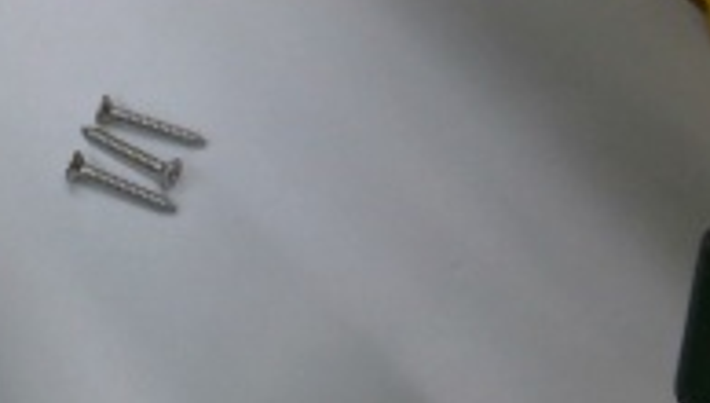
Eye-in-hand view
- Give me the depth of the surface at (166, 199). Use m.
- 0.164 m
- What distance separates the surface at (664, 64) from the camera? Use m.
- 0.194 m
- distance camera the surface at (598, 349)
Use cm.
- 16.3 cm
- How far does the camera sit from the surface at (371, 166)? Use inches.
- 6.8 in
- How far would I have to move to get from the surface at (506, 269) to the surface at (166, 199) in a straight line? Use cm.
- 7.2 cm
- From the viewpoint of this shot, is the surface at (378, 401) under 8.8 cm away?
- No
